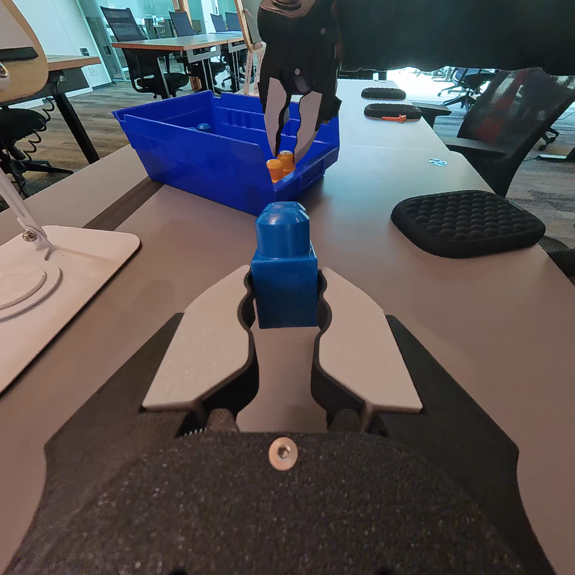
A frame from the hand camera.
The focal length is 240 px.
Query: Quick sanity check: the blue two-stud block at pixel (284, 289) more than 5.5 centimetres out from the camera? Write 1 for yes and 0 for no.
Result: 1
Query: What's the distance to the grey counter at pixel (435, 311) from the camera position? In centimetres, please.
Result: roughly 24.1 centimetres
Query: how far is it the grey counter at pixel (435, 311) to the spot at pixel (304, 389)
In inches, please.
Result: roughly 6.1 inches
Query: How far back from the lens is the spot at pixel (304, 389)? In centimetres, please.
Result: roughly 18.9 centimetres
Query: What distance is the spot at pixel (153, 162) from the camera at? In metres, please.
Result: roughly 0.398 metres
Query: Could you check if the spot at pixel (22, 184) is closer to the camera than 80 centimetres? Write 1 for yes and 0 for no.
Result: 0
